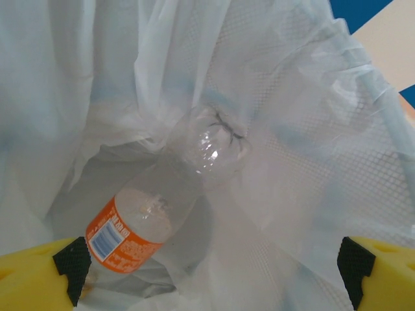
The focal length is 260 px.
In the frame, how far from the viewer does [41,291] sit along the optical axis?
0.234 ft

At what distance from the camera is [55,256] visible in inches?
3.02

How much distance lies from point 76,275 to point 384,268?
0.318 feet

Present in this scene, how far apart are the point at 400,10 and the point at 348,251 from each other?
0.41 m

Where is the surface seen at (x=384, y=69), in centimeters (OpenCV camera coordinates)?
(28.5, -13.8, 40.6)

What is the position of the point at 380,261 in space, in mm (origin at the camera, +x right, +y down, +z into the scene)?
(48, 30, 71)

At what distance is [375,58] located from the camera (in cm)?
40.2

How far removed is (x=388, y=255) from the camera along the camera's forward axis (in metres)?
0.07

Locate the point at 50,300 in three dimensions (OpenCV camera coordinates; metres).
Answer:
(-0.047, 0.043, 0.075)

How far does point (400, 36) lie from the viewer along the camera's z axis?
1.198ft

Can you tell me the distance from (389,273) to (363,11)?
1.409ft

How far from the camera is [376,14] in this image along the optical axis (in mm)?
364

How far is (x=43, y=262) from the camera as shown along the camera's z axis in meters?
0.07

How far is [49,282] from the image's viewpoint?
0.07m

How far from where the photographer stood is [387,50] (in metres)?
0.39

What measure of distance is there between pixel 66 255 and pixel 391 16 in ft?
1.54
